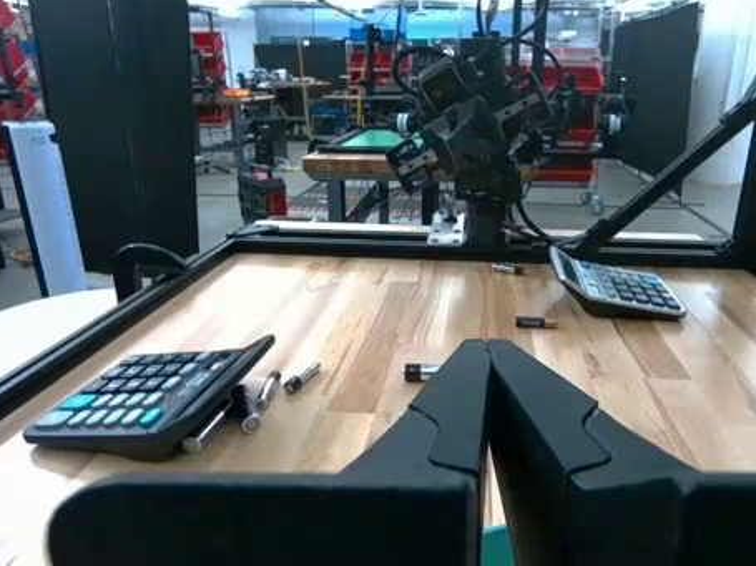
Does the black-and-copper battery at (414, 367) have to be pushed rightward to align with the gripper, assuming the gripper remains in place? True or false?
true
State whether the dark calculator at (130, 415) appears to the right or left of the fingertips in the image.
left
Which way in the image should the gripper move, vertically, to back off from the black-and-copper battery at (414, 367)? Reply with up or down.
up
